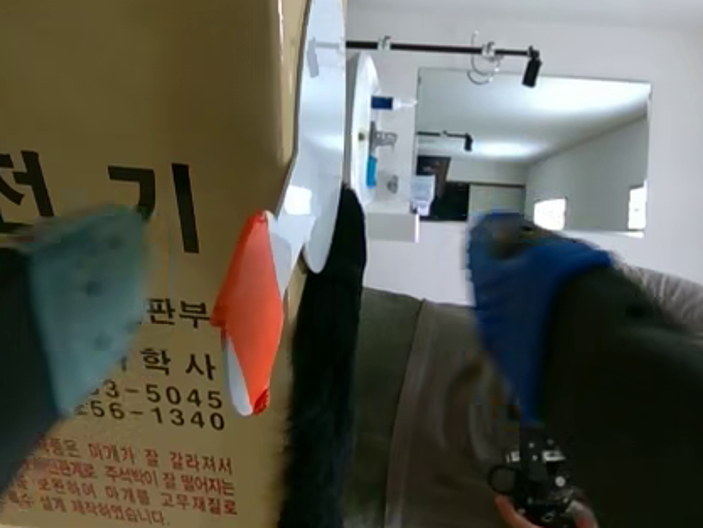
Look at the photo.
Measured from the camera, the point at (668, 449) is seventy-eight millimetres away.
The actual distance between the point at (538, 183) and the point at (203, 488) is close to three thousand two hundred thirty-one millimetres.
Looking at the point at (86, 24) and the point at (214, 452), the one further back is the point at (214, 452).
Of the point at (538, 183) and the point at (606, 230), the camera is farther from the point at (538, 183).
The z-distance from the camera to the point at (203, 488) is one hundred seventy-nine millimetres.
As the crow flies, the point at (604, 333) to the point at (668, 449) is seventeen millimetres.
